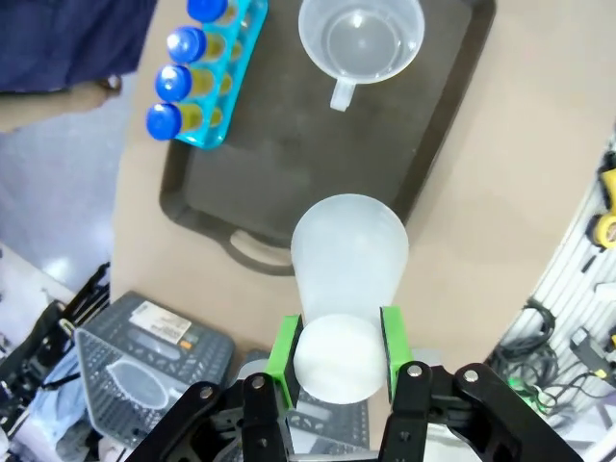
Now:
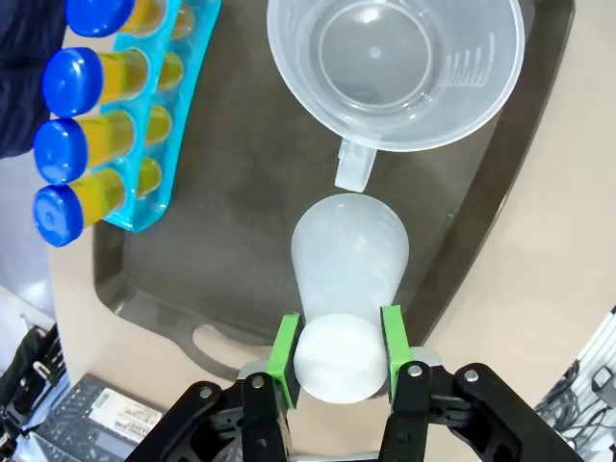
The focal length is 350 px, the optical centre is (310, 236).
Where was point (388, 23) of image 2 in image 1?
[369, 26]
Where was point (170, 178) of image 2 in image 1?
[227, 120]
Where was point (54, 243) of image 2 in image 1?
[157, 137]
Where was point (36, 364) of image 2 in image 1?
[61, 321]
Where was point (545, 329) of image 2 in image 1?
[500, 252]
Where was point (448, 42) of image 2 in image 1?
[404, 36]
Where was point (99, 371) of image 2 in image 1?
[141, 287]
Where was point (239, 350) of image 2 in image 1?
[262, 254]
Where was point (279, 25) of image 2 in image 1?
[303, 26]
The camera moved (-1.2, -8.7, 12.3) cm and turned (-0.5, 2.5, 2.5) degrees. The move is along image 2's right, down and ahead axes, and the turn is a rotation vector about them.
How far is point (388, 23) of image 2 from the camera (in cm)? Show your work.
Same point in image 1: (369, 26)
Lens distortion: too large to triangulate
Depth by eye ≈ 19.6 cm
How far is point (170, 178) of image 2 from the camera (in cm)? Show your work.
Same point in image 1: (227, 120)
Lens distortion: too large to triangulate
Depth by eye ≈ 24.3 cm
